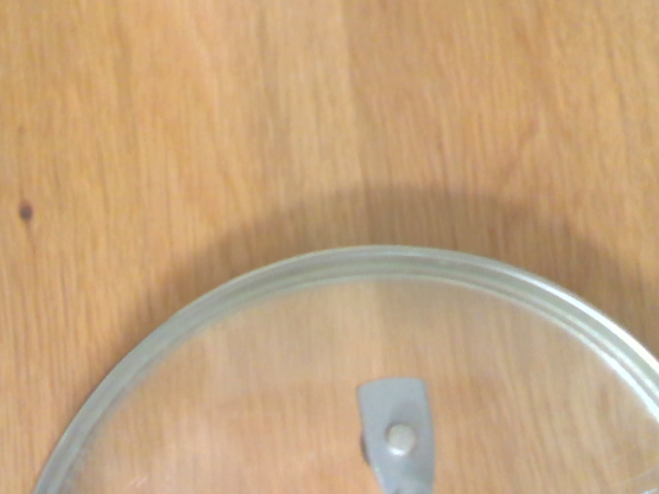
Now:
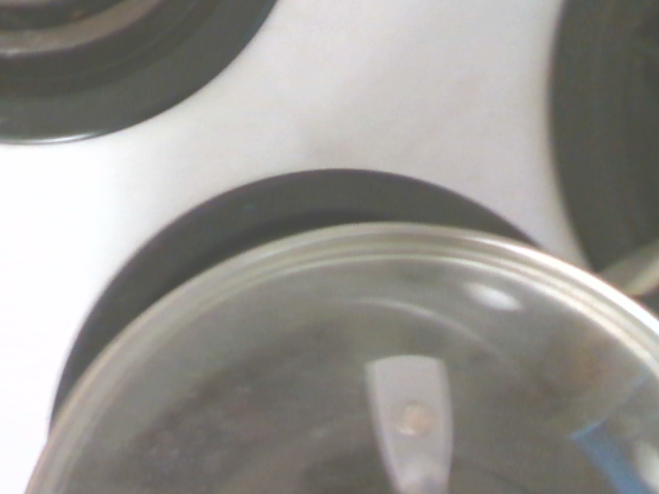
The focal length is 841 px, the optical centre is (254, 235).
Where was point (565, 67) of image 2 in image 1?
out of view
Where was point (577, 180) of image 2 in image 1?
out of view
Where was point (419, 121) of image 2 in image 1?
out of view
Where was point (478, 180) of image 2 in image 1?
out of view
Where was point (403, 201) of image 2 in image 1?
out of view
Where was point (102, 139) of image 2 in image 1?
out of view
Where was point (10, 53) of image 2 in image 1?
out of view
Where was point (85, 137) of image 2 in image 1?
out of view
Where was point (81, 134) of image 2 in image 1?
out of view
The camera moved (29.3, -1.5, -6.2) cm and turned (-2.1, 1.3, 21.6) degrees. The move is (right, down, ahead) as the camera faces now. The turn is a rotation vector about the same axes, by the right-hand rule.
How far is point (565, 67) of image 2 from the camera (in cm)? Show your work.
Match in image 1: out of view, so can't triangulate
Estimated depth: about 28.3 cm
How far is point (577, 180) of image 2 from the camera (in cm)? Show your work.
Match in image 1: out of view, so can't triangulate
Estimated depth: about 27.9 cm
